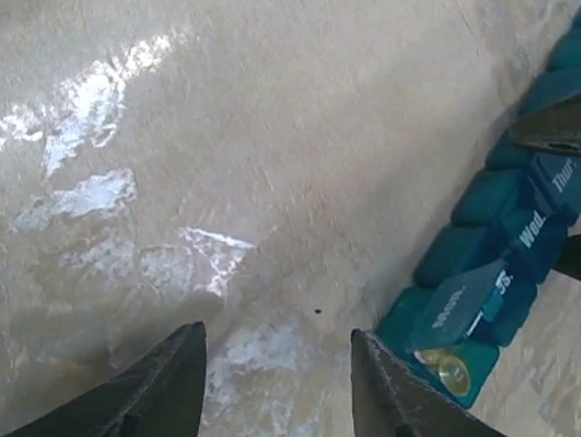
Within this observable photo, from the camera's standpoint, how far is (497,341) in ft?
0.672

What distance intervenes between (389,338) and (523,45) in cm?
14.0

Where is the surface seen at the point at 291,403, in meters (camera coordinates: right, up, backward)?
(0.000, -0.060, -0.187)

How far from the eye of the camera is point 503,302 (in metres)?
0.204

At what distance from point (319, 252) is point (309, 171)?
1.06 inches

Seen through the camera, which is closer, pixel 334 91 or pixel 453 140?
pixel 334 91

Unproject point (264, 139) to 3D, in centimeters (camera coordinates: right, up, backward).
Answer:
(-0.8, 2.4, -18.4)

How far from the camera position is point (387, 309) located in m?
0.208

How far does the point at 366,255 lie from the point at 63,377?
10.4 centimetres

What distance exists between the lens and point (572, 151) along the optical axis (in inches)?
7.61

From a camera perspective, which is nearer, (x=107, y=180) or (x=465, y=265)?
(x=107, y=180)

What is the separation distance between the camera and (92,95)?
15.8cm

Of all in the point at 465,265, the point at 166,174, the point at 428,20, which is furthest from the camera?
the point at 428,20

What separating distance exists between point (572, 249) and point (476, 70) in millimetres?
86

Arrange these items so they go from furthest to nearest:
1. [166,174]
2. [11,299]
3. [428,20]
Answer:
[428,20] → [166,174] → [11,299]

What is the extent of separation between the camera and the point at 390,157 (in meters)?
0.209

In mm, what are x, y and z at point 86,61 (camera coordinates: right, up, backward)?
(-53, 41, -157)

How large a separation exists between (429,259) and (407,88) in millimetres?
63

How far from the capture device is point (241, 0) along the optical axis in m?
0.180

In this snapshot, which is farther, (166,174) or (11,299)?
(166,174)

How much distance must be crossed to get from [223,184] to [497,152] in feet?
0.375

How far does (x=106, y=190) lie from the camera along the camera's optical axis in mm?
159

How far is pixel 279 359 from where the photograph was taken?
186mm
